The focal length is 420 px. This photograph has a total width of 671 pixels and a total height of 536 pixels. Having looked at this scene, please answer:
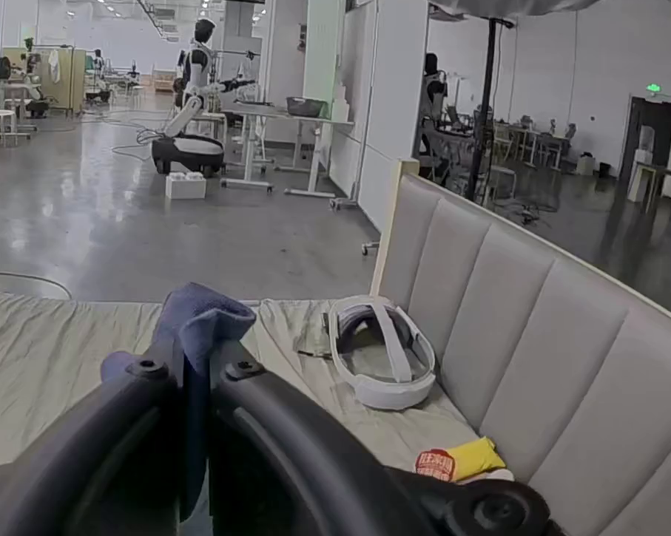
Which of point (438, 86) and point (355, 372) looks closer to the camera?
point (355, 372)

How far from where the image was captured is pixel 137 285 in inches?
75.66

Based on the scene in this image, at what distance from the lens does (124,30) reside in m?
5.133

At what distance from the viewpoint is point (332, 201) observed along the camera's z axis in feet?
11.924

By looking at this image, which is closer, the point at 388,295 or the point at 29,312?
the point at 29,312

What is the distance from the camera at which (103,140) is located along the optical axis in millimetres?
4556

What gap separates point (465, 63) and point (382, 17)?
5.395 meters

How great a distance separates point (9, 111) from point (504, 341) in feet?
17.899

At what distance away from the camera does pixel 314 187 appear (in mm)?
3846

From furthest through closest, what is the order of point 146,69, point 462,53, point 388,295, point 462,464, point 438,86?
point 462,53
point 146,69
point 438,86
point 388,295
point 462,464

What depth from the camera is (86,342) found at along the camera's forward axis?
748 millimetres

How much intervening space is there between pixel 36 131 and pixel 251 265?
4.540m

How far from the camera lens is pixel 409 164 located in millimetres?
1017

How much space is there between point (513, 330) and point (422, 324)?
267 millimetres

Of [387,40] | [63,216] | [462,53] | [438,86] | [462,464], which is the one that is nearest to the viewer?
[462,464]

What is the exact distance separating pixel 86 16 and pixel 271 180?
4393mm

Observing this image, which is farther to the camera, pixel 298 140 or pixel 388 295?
pixel 298 140

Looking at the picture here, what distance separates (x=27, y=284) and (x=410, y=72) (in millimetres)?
2529

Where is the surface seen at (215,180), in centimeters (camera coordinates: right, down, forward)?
(-113.0, -82.4, 383.4)

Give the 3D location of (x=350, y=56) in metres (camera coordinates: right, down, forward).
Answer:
(0.224, -1.919, 3.615)

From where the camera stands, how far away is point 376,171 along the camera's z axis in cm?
314.5

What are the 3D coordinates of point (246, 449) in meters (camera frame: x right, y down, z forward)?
(-0.016, 0.038, 0.082)

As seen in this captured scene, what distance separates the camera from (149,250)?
2290mm
